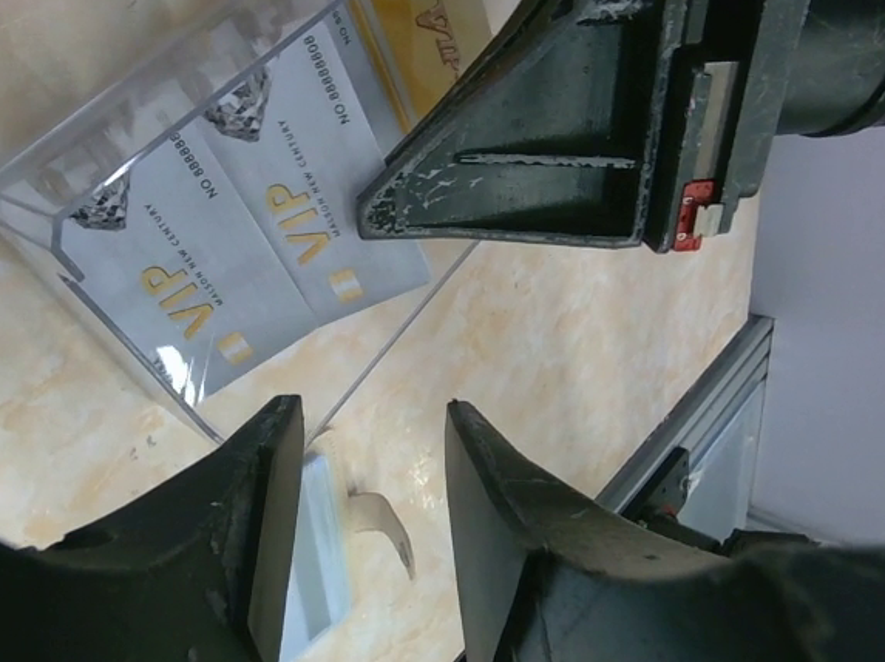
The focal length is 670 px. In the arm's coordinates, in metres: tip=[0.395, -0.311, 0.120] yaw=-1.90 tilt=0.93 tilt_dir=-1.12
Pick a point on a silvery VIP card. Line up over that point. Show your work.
Silvery VIP card: at (187, 286)
Where the gripper would land: (214, 353)
Gap right in the image ~ -0.007 m
Gap up in the image ~ 0.022 m
Image right, in the arm's axes = (cos(yaw), sin(yaw)) = (cos(-1.90), sin(-1.90)) = (-0.323, -0.946)
Image up, in the arm's axes = (-sin(yaw), cos(yaw)) = (0.946, -0.323)
Move = gap right * image right + gap up * image up = -0.007 * (-0.323, -0.946) + 0.022 * (0.946, -0.323) = (0.023, 0.000) m
New position = tip + move = (0.395, -0.311) + (0.023, 0.000) = (0.418, -0.311) m
Length of the move = sqrt(0.023**2 + 0.000**2) = 0.023 m
Lined up before the move (within 0.02 m)? 0.023 >= 0.02, so no
